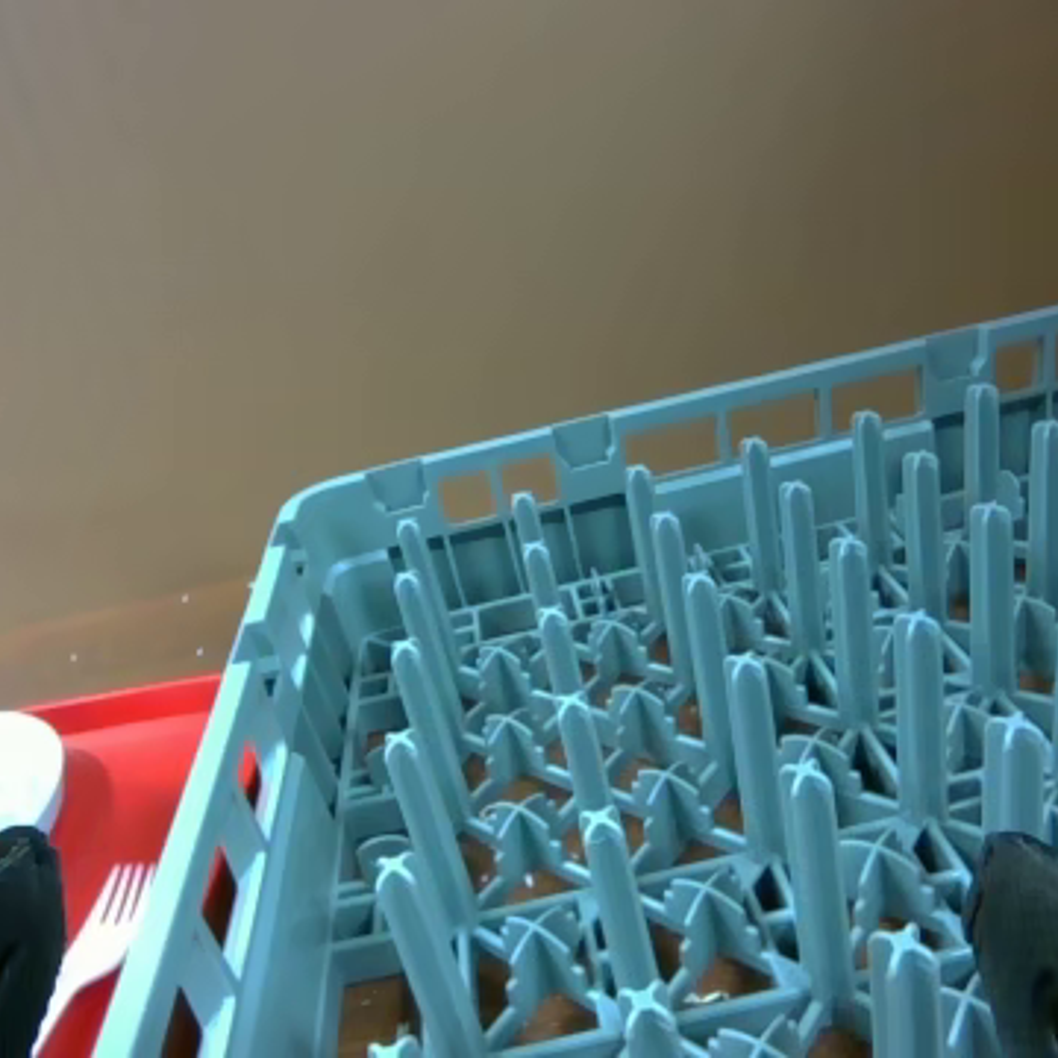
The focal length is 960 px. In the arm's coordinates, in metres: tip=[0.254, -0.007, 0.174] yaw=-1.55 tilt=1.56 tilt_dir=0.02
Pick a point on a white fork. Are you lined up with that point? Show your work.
White fork: pixel (92, 959)
Spot straight below the gripper: below the image
Error right in the image ~ -0.197 m
Error up in the image ~ 0.173 m
Image right, in the arm's axes = (cos(yaw), sin(yaw)) = (cos(-1.55), sin(-1.55)) = (0.021, -1.000)
Image up, in the arm's axes = (-sin(yaw), cos(yaw)) = (1.000, 0.021)
Move = error right * image right + error up * image up = -0.197 * (0.021, -1.000) + 0.173 * (1.000, 0.021) = (0.169, 0.201) m
New position = tip + move = (0.254, -0.007) + (0.169, 0.201) = (0.423, 0.194) m
Distance to move = sqrt(0.169**2 + 0.201**2) = 0.263 m
Lined up (within 0.02 m)? 0.263 >= 0.02, so no
